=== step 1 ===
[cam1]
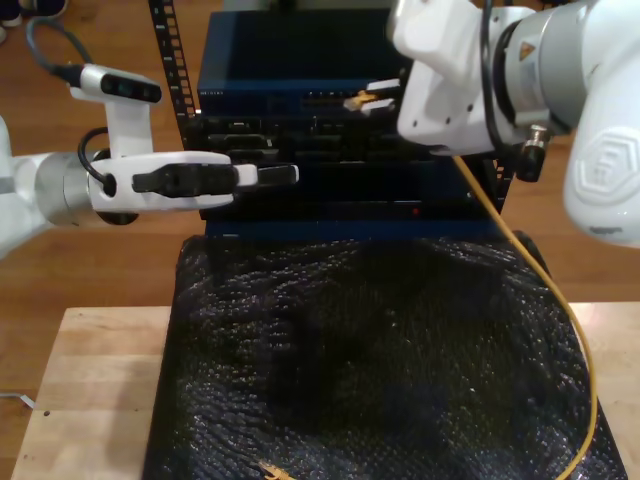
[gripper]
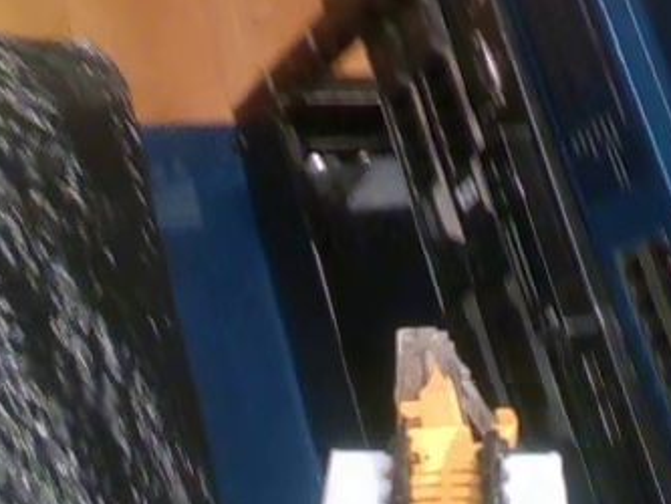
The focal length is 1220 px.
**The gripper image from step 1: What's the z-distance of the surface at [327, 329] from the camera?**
61.6 centimetres

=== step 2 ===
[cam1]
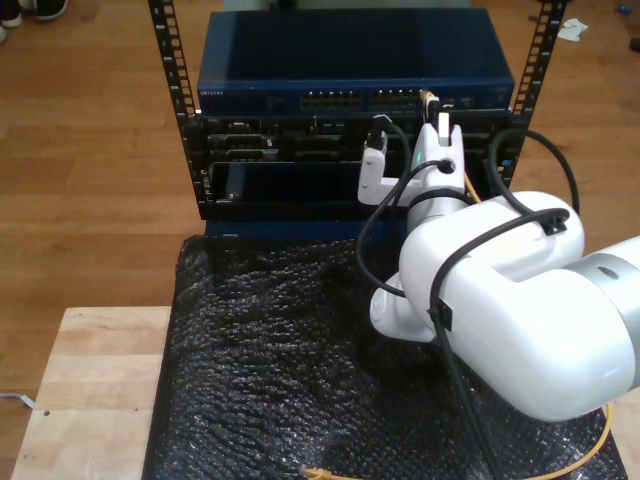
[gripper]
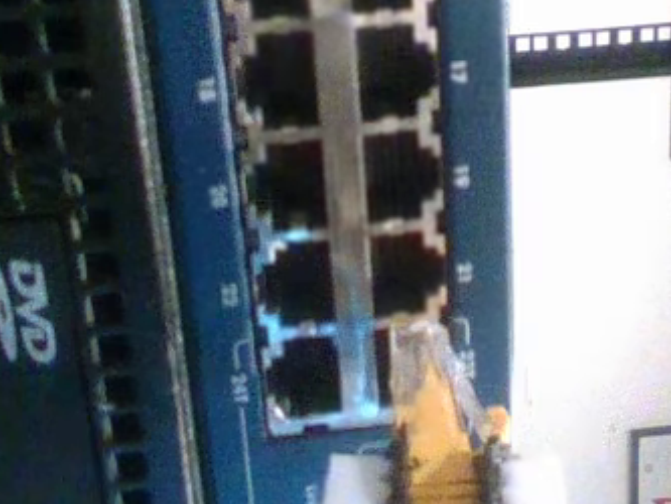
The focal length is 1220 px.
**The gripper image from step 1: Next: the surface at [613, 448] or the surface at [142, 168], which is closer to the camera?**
The surface at [613, 448]

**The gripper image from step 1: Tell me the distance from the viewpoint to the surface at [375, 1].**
52.5 centimetres

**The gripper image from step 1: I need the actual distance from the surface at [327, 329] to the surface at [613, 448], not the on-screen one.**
20.5 centimetres

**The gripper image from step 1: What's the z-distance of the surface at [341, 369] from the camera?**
60.7 centimetres

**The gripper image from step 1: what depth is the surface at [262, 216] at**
65.7 centimetres

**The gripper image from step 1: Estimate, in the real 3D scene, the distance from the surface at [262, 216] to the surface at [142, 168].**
9.6 centimetres

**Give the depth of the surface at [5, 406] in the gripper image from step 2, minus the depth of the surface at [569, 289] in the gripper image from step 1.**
-29.6 centimetres

